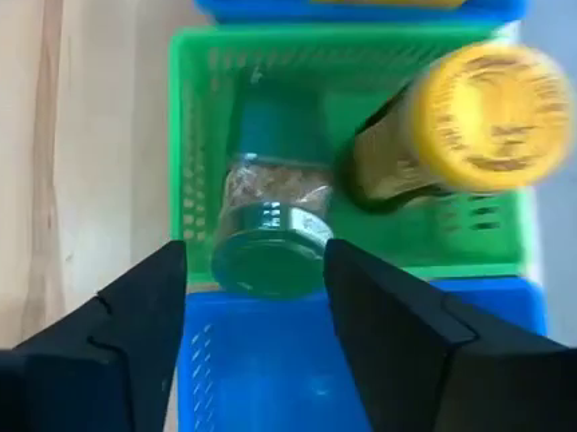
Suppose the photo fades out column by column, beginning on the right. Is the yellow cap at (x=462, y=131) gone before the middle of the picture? Yes
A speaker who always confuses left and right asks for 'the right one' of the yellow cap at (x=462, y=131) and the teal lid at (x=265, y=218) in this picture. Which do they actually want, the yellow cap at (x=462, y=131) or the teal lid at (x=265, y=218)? The teal lid
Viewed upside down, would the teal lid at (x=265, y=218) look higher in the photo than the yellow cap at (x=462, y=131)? Yes
